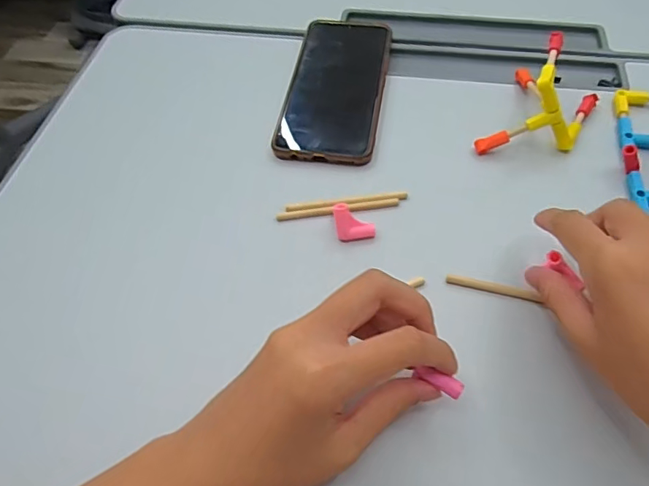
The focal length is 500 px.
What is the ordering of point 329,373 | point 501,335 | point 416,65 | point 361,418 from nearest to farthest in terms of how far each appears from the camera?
1. point 329,373
2. point 361,418
3. point 501,335
4. point 416,65

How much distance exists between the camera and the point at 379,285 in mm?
229

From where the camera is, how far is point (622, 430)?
0.256 meters

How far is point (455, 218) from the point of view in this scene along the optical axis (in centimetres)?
34.3

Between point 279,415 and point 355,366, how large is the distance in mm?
36

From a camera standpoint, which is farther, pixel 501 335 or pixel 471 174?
pixel 471 174

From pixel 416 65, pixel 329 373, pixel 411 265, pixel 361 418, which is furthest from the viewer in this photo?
pixel 416 65

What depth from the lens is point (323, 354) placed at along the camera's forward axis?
21.0 centimetres

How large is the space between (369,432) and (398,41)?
1.132 ft

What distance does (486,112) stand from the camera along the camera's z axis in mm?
394

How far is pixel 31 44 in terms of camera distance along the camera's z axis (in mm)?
1574

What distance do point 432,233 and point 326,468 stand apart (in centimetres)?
17.2

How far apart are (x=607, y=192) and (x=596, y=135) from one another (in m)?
0.054

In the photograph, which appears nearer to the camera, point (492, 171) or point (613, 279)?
point (613, 279)

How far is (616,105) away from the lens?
377 millimetres

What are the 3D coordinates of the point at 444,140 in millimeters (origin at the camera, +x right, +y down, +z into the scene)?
(93, -79, 380)

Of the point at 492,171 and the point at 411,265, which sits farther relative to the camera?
the point at 492,171

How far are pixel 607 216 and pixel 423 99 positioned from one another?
19.7cm

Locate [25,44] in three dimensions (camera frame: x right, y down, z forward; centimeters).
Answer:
(-89.4, -59.9, 157.7)

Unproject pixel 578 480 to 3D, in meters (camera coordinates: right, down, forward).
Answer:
(0.134, 0.125, 0.257)

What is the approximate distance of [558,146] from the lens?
0.361 metres

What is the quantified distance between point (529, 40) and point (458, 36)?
65mm

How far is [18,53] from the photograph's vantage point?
1551 mm
